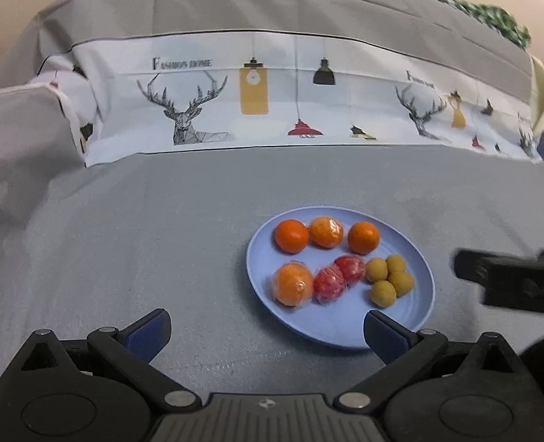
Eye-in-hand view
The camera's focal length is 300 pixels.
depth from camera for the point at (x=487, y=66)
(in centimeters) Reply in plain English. That's 69.8 centimetres.
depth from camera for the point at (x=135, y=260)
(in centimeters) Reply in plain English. That's 29.8 centimetres.
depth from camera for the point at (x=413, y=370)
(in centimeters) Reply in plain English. That's 6.7 centimetres.
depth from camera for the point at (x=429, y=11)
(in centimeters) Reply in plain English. That's 60.2 centimetres.
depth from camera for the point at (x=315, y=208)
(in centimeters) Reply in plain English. That's 36.5 centimetres.
